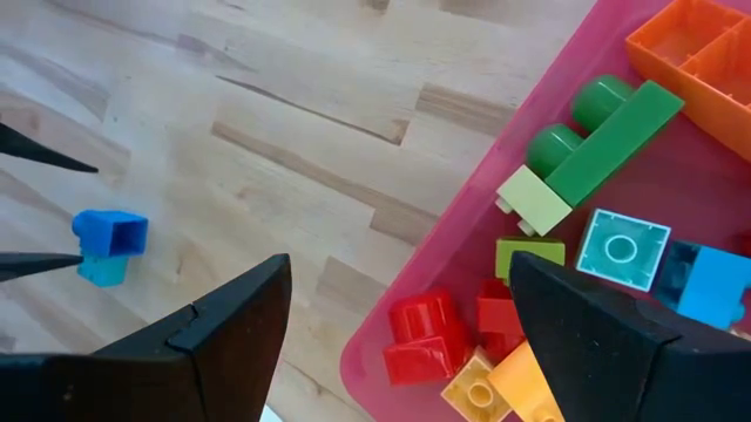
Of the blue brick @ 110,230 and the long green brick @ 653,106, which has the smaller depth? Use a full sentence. Out of the blue brick @ 110,230 and the long green brick @ 653,106, closest to the camera is the long green brick.
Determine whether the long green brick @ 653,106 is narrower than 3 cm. yes
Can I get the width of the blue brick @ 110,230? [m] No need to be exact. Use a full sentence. To grasp the blue brick @ 110,230, the gripper must open about 0.04 m.
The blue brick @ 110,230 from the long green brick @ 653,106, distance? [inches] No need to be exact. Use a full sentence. The distance separating the blue brick @ 110,230 and the long green brick @ 653,106 is roughly 15 in.
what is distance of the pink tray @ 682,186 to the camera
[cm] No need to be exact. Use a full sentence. The pink tray @ 682,186 appears at a camera distance of 19 cm.
